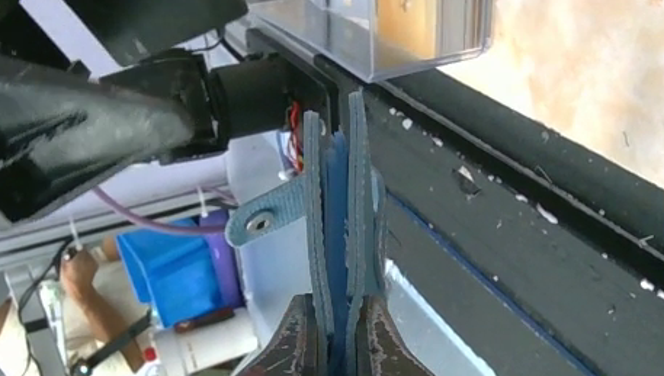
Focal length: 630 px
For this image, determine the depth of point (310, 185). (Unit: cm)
13.9
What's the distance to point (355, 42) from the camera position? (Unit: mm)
358
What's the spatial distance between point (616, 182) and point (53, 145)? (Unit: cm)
22.3
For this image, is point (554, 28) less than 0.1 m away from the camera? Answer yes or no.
No
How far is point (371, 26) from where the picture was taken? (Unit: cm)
36.2
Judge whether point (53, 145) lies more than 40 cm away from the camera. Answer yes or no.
No
